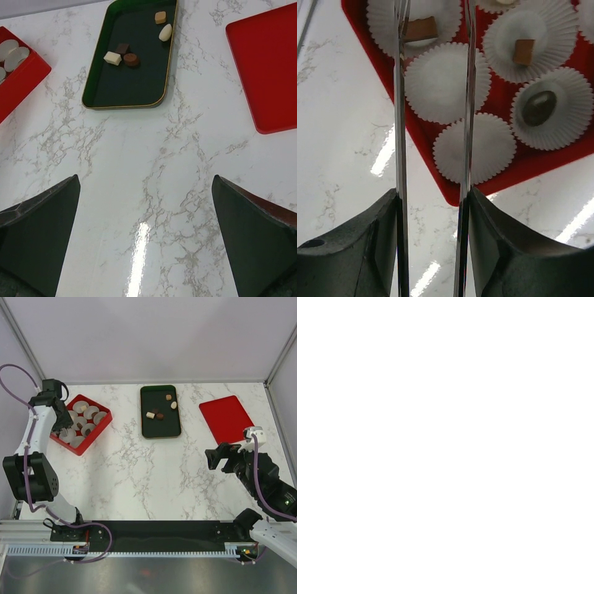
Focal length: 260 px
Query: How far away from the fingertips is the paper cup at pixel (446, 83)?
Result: 5.1 in
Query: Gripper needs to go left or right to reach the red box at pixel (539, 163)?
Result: right
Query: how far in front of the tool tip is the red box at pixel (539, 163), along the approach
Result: 2.7 in
